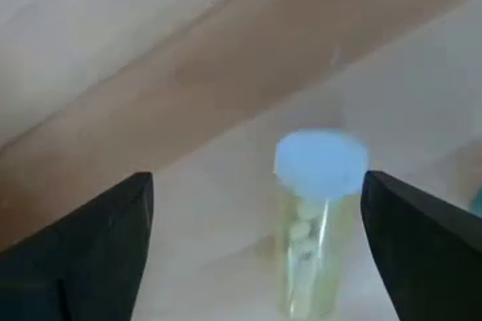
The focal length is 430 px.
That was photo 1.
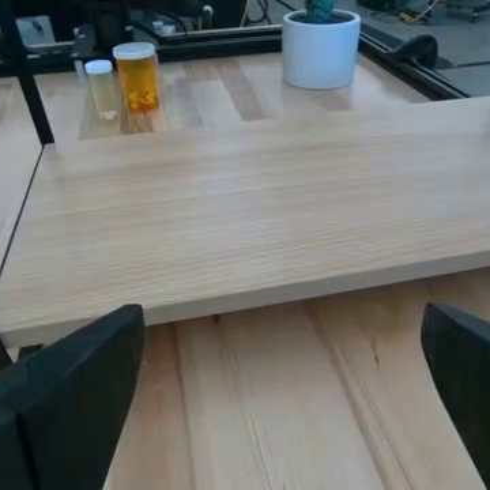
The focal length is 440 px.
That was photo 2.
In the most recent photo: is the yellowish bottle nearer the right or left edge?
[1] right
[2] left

[2]

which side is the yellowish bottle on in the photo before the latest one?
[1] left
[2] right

[2]

